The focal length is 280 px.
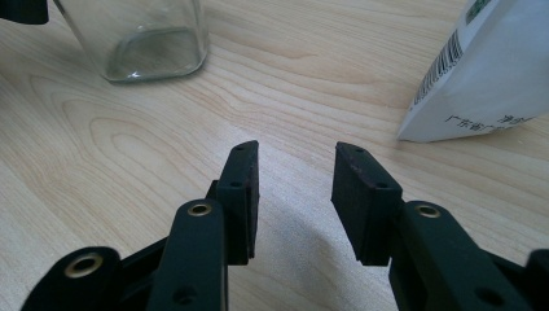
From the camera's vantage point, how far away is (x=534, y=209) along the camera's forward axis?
0.125 m

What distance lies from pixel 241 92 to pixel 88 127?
9.2 cm

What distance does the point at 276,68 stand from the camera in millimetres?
192

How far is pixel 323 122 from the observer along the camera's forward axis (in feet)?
0.527

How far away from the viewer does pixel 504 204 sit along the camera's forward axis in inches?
4.99

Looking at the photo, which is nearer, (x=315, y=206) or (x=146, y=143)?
(x=315, y=206)

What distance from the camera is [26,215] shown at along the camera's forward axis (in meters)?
0.131

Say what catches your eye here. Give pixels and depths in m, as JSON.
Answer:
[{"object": "carton", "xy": [486, 71], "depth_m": 0.109}]

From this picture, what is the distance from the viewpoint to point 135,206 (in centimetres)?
13.2

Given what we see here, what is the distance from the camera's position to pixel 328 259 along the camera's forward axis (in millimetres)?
114

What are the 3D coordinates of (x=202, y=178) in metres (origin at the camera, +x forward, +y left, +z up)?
(0.140, 0.035, -0.011)

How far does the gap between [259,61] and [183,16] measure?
5.7cm

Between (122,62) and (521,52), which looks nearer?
(521,52)

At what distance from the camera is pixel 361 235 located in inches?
2.95

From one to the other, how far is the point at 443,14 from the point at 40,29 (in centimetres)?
33.4

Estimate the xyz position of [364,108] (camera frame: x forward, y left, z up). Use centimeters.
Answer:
(16.6, -5.3, 2.8)

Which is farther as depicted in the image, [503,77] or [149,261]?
[503,77]
